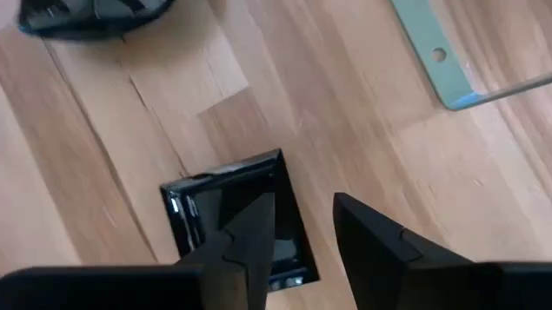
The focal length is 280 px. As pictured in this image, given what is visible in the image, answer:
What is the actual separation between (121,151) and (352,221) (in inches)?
5.16

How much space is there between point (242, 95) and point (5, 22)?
0.15 m

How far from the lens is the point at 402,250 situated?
2.43 inches

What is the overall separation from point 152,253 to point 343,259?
10.9 cm

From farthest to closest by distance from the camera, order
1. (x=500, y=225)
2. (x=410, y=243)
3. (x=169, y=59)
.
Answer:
(x=169, y=59)
(x=500, y=225)
(x=410, y=243)

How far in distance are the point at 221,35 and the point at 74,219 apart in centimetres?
13.1

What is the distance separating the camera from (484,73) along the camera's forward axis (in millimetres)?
127

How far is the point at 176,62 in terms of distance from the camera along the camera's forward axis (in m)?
0.15

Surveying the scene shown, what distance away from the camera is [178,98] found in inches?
5.89

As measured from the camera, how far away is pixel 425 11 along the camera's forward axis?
130mm

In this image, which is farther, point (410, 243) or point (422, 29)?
point (422, 29)

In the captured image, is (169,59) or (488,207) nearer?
(488,207)

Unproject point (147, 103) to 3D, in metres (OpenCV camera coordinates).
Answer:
(-0.069, -0.028, 0.152)

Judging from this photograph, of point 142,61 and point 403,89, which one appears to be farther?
point 142,61

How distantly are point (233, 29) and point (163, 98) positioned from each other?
2.04 inches

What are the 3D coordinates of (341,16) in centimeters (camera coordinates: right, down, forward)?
(3.2, -6.8, 13.7)

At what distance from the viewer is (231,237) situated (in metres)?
0.07

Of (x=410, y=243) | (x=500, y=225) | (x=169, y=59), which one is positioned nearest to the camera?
(x=410, y=243)

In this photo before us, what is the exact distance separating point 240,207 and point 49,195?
11.6 cm

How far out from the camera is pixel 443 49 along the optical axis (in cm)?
12.9

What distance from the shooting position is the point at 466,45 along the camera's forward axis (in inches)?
5.03

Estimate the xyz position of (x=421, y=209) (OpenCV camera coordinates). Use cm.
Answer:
(6.9, 2.6, 13.2)

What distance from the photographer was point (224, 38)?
0.479 feet
